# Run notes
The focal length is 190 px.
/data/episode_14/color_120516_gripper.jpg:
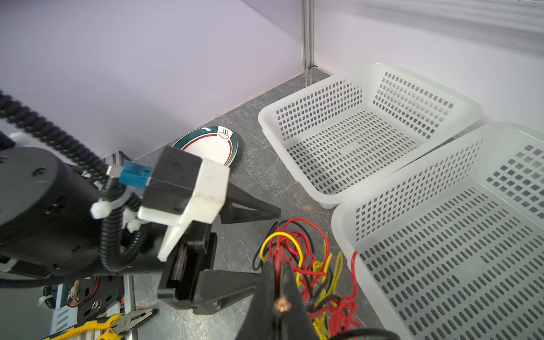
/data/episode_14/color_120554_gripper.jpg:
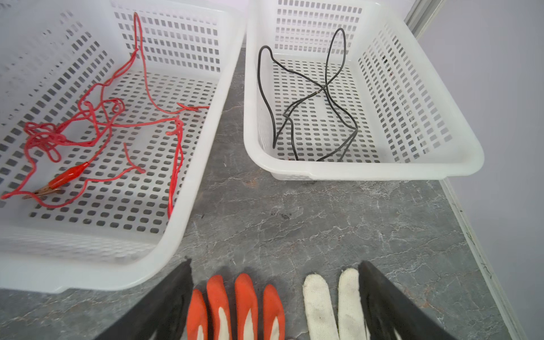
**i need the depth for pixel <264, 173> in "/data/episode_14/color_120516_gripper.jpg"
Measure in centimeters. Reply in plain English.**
Looking through the camera, pixel <264, 173> in "/data/episode_14/color_120516_gripper.jpg" is about 45.5 cm away.

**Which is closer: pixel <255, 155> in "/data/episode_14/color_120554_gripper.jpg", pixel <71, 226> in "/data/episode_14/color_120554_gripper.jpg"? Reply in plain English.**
Of pixel <71, 226> in "/data/episode_14/color_120554_gripper.jpg" and pixel <255, 155> in "/data/episode_14/color_120554_gripper.jpg", the one nearer the lens is pixel <255, 155> in "/data/episode_14/color_120554_gripper.jpg".

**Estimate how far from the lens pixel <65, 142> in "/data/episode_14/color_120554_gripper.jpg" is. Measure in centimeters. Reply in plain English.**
Seen from the camera, pixel <65, 142> in "/data/episode_14/color_120554_gripper.jpg" lies at a depth of 25.7 cm.

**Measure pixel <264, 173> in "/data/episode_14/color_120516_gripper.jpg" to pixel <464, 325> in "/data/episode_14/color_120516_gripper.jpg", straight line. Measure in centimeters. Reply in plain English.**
The 3D distance between pixel <264, 173> in "/data/episode_14/color_120516_gripper.jpg" and pixel <464, 325> in "/data/episode_14/color_120516_gripper.jpg" comes to 38.2 cm.

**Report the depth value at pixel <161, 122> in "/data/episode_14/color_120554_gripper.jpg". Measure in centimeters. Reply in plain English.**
Pixel <161, 122> in "/data/episode_14/color_120554_gripper.jpg" sits 29.9 cm from the camera.

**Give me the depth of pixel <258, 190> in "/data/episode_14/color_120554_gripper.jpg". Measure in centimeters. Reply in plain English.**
Pixel <258, 190> in "/data/episode_14/color_120554_gripper.jpg" has a depth from the camera of 27.0 cm.

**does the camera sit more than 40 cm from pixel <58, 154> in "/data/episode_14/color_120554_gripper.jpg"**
No.

